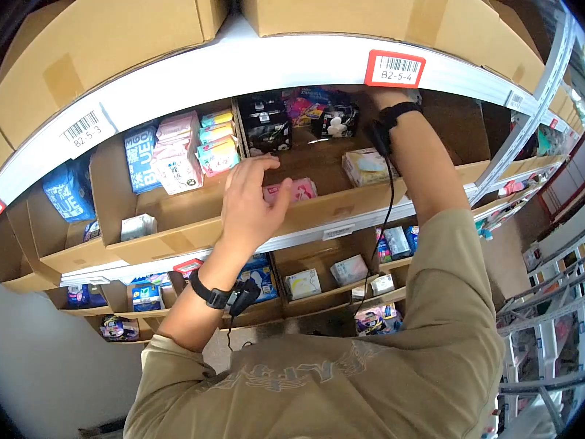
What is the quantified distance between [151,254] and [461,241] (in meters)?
0.509

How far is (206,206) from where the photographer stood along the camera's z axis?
480mm

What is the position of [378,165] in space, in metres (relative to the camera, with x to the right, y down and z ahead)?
(0.182, -0.115, 0.444)

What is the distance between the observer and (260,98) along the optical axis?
0.535m

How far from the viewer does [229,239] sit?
308 mm

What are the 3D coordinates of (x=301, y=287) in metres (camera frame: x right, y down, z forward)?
(0.028, 0.207, 0.673)

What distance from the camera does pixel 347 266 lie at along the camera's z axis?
720 millimetres

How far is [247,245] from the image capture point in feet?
1.020

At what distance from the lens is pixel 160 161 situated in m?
0.415

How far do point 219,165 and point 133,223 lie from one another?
23.5 centimetres

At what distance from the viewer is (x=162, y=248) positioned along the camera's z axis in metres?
0.369

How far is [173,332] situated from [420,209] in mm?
420

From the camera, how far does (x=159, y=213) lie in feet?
1.521

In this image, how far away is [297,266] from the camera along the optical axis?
791mm

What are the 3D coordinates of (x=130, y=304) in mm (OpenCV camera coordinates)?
(-633, 333, 666)
